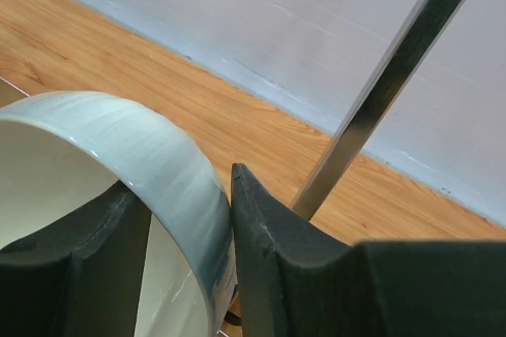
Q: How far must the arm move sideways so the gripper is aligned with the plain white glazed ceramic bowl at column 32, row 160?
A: 6.6 centimetres left
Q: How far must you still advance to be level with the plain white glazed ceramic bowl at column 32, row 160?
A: Approx. 1.2 centimetres
